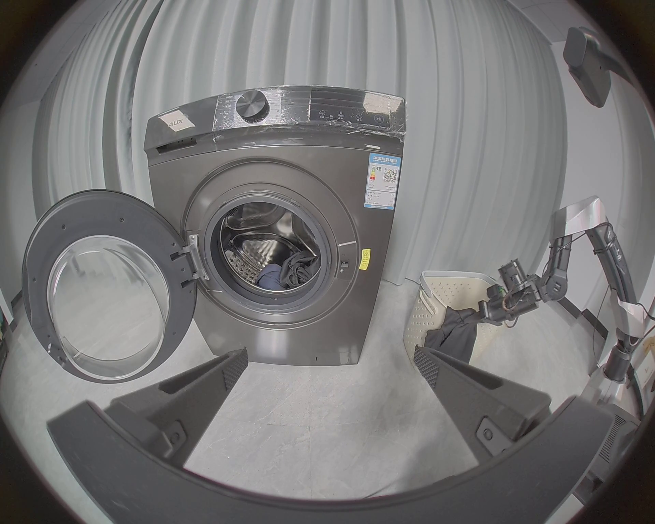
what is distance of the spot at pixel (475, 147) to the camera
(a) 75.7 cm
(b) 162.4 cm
a
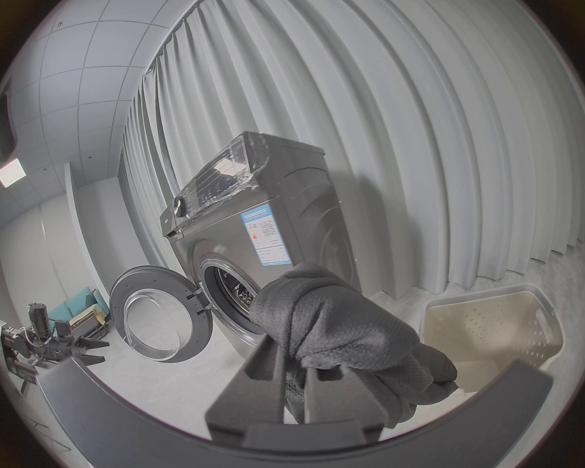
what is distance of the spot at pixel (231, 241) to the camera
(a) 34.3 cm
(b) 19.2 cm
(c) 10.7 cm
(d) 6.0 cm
a
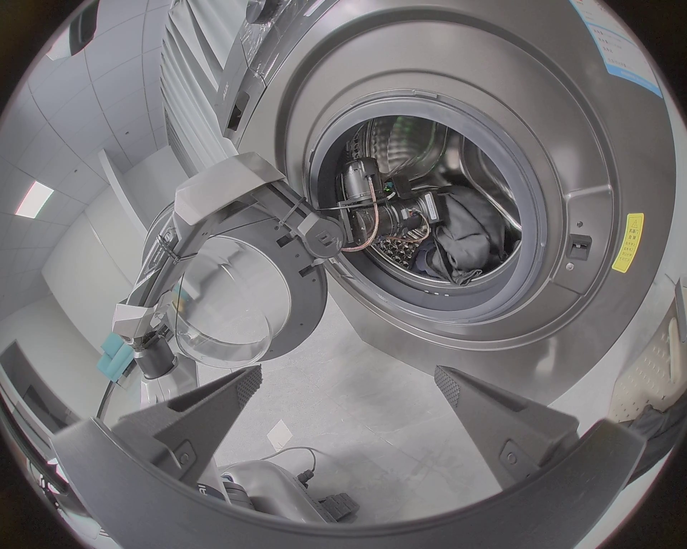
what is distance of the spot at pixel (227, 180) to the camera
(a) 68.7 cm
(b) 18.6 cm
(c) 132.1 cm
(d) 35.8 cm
b
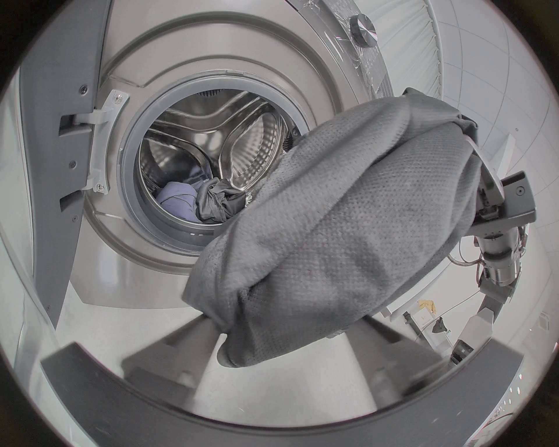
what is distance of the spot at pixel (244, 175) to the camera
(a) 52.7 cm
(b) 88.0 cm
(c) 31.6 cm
a
